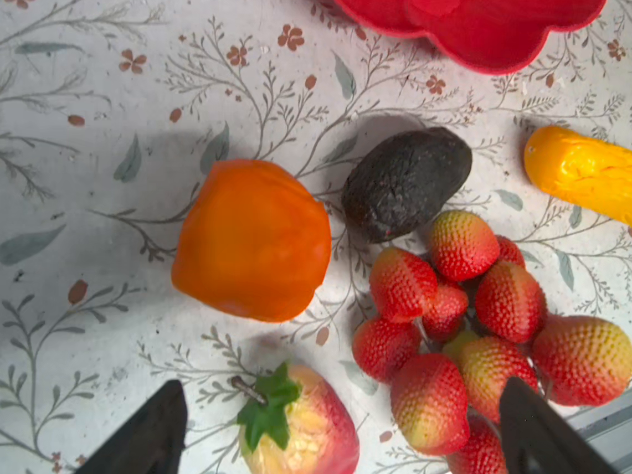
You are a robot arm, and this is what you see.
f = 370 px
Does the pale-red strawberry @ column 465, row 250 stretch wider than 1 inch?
yes
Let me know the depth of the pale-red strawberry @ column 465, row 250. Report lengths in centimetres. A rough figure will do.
about 20 centimetres
